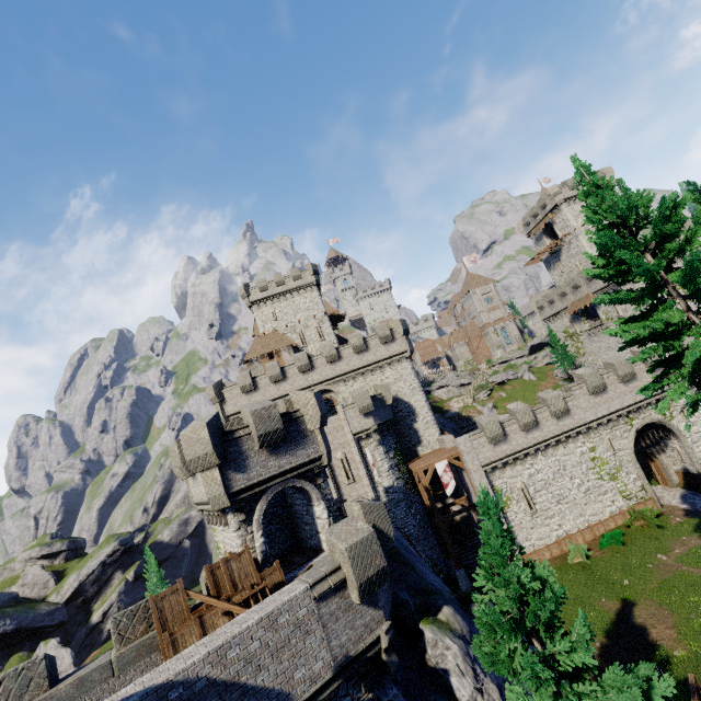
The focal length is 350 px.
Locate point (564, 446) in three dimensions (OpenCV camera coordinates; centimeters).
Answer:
(1802, 807, 2950)

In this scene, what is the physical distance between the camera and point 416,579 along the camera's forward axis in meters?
15.2

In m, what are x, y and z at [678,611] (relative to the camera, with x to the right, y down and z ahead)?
(17.46, 13.90, 18.66)

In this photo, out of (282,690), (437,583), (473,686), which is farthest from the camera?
(437,583)

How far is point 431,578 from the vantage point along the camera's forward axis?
53.5 feet

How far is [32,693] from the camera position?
34.0ft

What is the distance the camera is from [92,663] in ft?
37.3

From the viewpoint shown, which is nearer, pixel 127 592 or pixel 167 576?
pixel 127 592

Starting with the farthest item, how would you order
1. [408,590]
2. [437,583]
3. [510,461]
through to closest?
1. [510,461]
2. [437,583]
3. [408,590]

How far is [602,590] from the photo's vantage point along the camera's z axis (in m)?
22.0

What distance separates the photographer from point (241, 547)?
14758mm

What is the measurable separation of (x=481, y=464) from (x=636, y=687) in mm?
20786

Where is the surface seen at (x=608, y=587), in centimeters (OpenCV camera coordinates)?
(1629, 1498, 2214)

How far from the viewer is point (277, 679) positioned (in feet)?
32.5

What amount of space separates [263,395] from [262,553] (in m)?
21.5

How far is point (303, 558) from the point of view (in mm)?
17328

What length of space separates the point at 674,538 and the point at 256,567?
94.1 feet

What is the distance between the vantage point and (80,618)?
5147 cm

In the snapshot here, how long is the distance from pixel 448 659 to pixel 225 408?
91.8 feet

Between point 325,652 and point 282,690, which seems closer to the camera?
point 282,690

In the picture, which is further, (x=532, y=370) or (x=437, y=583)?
(x=532, y=370)

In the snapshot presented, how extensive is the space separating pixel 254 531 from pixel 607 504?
95.4 feet

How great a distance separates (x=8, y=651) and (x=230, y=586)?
194ft
